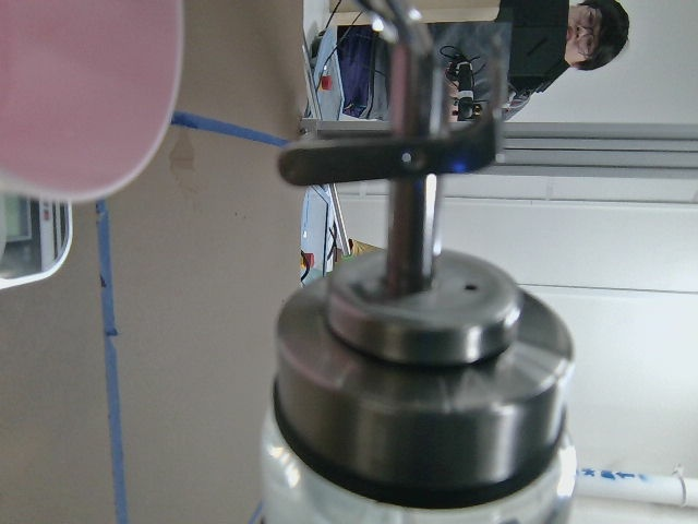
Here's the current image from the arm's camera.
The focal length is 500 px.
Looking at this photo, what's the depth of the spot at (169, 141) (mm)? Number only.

342

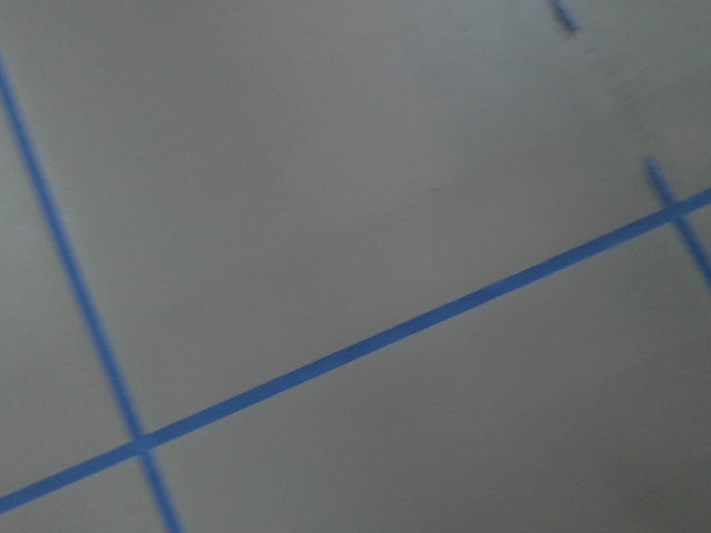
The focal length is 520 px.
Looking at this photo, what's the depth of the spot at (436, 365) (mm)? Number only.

353

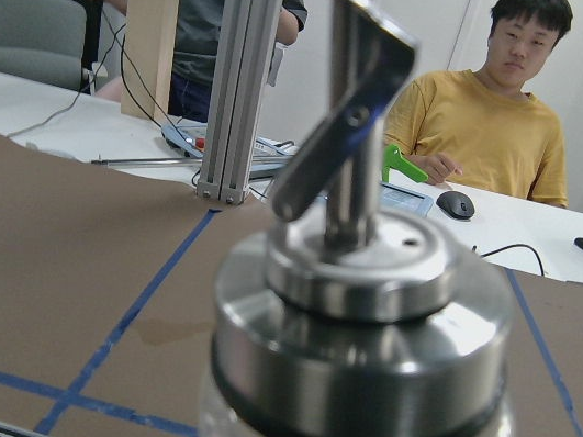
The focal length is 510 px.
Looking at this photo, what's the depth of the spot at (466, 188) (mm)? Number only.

1351

